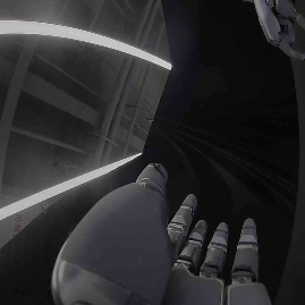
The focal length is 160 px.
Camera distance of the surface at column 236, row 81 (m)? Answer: Somewhere near 1.166 m.
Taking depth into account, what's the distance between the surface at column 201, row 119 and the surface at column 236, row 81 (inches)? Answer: Looks like 16.0 in.
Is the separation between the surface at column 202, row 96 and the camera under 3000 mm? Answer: yes
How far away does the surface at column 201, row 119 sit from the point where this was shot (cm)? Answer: Looks like 129.4 cm.
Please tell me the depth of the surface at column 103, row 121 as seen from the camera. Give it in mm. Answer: Somewhere near 2508 mm.
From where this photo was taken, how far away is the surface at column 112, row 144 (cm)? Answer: That's 257.8 cm.
